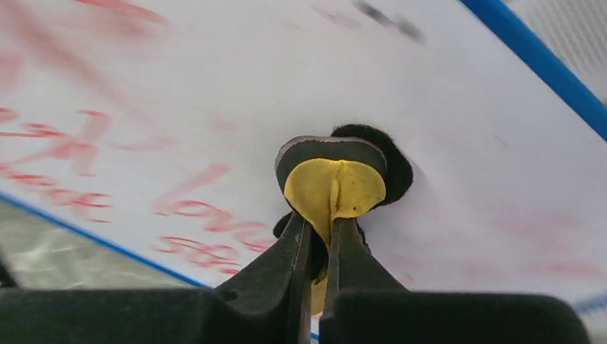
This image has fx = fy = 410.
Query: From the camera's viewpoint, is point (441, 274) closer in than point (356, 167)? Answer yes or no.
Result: No
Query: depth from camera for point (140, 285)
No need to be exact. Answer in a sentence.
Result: From the viewpoint of this photo, point (140, 285) is 277 mm away.
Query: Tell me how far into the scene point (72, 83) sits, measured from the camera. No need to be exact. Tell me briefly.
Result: Looking through the camera, point (72, 83) is about 138 mm away.
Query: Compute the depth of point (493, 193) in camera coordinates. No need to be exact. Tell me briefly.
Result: Point (493, 193) lies at roughly 135 mm from the camera.
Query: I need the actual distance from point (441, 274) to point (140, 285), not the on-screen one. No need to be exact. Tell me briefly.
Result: Between point (441, 274) and point (140, 285), the distance is 198 mm.
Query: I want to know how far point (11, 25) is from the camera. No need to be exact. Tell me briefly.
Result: The camera's distance to point (11, 25) comes out to 127 mm.
